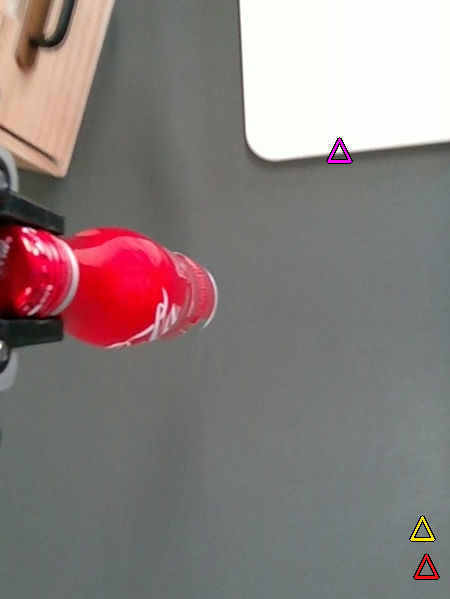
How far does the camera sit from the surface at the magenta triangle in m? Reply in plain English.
The camera depth at the surface at the magenta triangle is 0.502 meters.
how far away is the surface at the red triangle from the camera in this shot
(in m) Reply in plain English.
In camera coordinates, the surface at the red triangle has a depth of 0.495 meters.
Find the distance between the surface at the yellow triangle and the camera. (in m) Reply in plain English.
The image puts the surface at the yellow triangle at a depth of 0.495 meters.
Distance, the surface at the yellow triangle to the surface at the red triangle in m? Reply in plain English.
The estimated distance from the surface at the red triangle to the surface at the yellow triangle is 0.040 meters.
